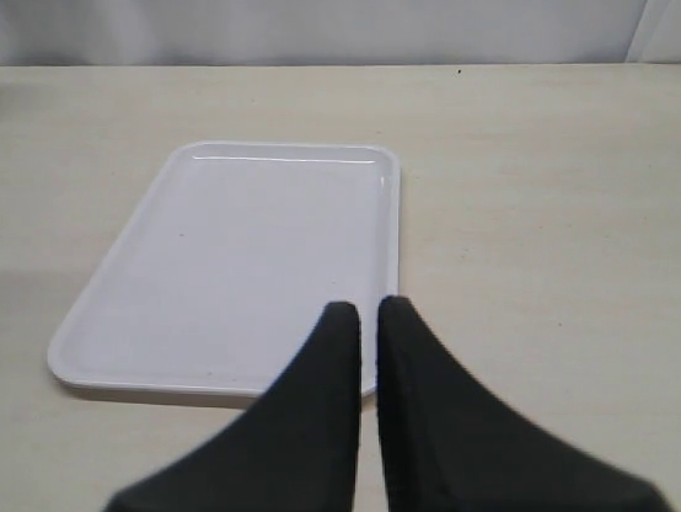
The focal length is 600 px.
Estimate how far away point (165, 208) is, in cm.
49.6
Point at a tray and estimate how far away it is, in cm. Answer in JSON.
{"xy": [245, 235], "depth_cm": 46.5}
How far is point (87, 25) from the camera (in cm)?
73.3
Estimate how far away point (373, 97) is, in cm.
67.7
